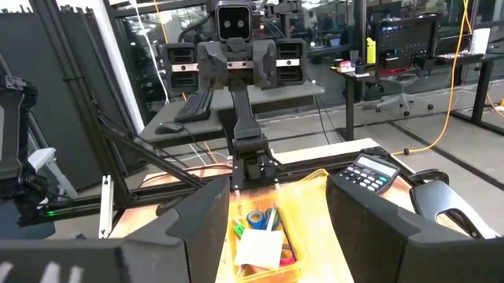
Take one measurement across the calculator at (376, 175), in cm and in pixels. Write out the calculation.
Physical size ≈ 10.8 cm
Edge pixels: (351, 165), (392, 182)
Apparent size = √((392 - 351)² + (182 - 165)²) = 44 px
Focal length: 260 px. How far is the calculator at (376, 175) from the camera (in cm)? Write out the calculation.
Distance from the camera = focal length · physical size / apparent size = 260 · 10.8 / 44 = 63.8 cm
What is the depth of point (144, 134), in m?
1.040
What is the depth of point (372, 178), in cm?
60.4
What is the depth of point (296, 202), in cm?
60.4
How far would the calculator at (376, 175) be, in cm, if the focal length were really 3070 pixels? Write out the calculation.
Distance from the camera = focal length · physical size / apparent size = 3070 · 10.8 / 44 = 753.5 cm
